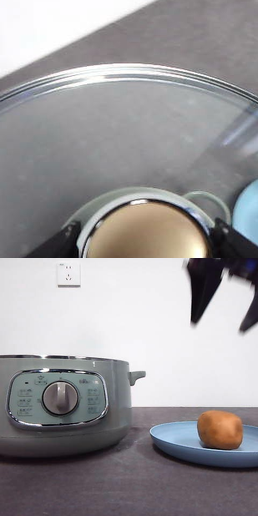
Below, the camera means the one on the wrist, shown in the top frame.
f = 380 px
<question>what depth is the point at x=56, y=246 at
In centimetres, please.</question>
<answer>Roughly 10.6 centimetres from the viewpoint.</answer>
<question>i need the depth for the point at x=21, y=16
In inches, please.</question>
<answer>The camera is 27.2 inches from the point at x=21, y=16.</answer>
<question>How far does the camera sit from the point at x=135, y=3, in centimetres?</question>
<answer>Somewhere near 84.7 centimetres.</answer>
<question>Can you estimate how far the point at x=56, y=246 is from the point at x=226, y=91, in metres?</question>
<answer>About 0.126 metres, straight-line.</answer>
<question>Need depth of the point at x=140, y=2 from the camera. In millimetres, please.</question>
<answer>It's roughly 855 millimetres from the lens.</answer>
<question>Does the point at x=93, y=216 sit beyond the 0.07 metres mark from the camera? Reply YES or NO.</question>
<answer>YES</answer>
